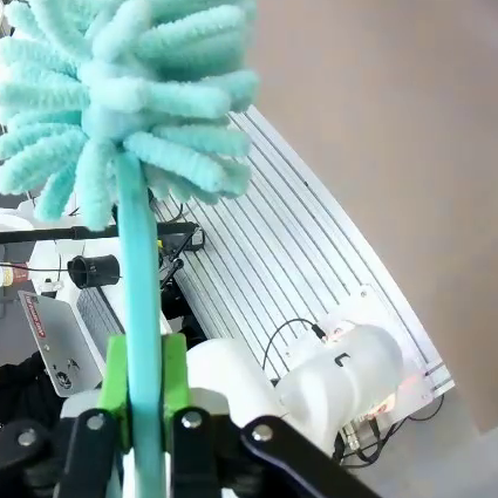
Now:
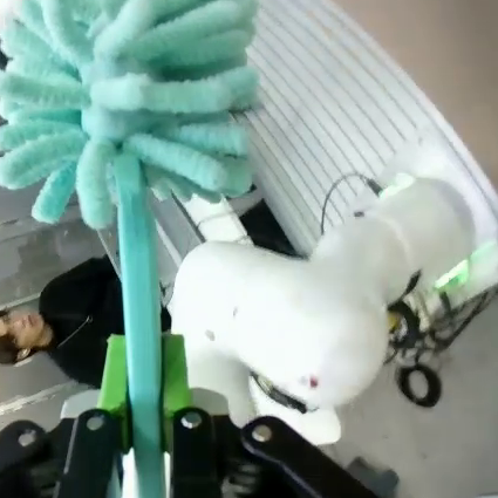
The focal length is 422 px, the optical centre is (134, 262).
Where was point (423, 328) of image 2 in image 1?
[351, 450]
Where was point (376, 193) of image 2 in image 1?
[320, 337]
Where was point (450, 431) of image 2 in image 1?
out of view
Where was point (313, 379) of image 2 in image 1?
hidden
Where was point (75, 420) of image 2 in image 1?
on the gripper
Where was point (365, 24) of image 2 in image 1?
[340, 199]
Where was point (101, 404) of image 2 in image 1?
on the gripper
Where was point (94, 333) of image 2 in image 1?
hidden
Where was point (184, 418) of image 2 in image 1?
on the gripper
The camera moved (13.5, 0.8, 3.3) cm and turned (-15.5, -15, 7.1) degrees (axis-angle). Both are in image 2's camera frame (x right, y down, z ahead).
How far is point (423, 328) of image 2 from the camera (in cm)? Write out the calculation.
Match in image 1: (351, 450)
Lens distortion: too large to triangulate
Estimated depth: about 51.0 cm
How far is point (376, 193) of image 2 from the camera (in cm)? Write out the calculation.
Match in image 1: (320, 337)
Lens distortion: too large to triangulate
Estimated depth: about 54.3 cm
